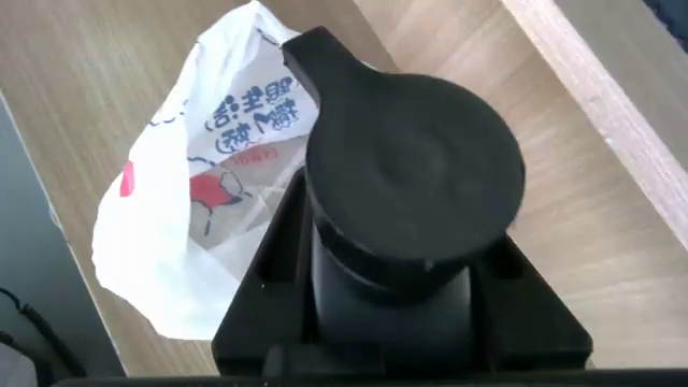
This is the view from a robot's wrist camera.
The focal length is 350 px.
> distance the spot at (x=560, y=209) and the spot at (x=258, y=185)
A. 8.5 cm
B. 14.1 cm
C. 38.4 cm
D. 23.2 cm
C. 38.4 cm
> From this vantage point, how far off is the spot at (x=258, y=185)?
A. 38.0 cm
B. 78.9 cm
A. 38.0 cm
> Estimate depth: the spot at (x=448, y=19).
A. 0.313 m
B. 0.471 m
B. 0.471 m
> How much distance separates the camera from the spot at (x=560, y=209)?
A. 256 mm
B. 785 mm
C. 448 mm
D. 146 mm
C. 448 mm
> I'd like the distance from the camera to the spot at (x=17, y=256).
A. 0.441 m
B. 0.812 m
B. 0.812 m
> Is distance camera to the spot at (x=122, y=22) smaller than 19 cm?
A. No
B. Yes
A. No
